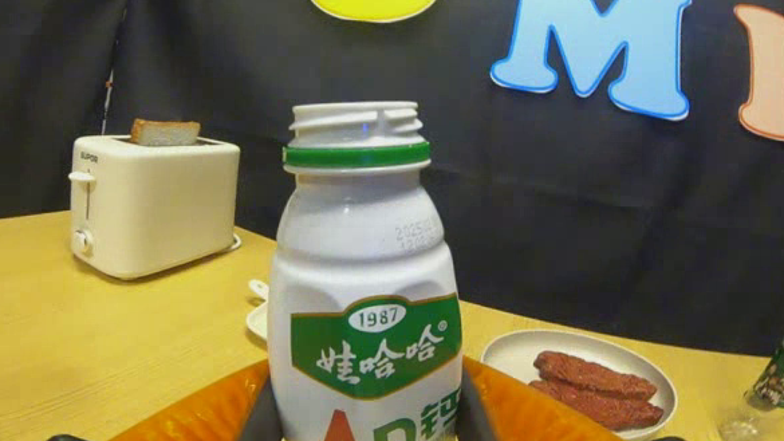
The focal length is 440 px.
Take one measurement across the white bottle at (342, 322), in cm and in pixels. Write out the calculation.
Physical size ≈ 5.0 cm
Edges: (268, 322), (460, 322)
Size in the image = 460 − 268 = 192 px
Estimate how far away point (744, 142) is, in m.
0.552
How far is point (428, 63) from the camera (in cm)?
75.9
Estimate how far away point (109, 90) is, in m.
1.096
